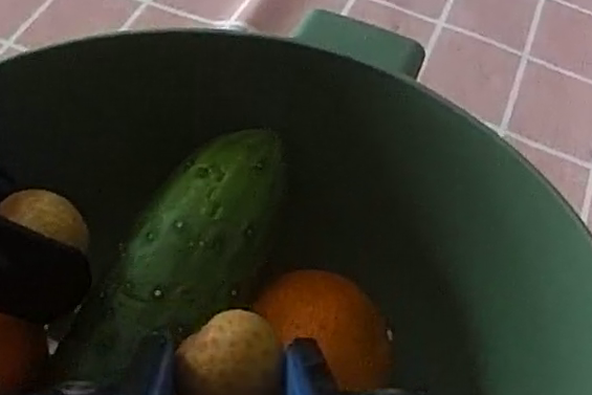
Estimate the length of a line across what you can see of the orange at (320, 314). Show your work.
True size: about 3.6 cm
Edges: (276, 280), (390, 368)
Size in the image = sqrt((390 - 276)^2 + (368 - 280)^2) = 144 px
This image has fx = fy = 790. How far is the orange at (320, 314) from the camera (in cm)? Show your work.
Depth = focal length * true size / size in the image = 790 * 3.6 / 144 = 19.8 cm
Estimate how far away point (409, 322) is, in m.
0.206
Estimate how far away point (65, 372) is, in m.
0.172
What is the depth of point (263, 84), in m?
0.194
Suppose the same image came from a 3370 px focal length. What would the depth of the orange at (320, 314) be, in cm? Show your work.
Depth = focal length * true size / size in the image = 3370 * 3.6 / 144 = 84.2 cm
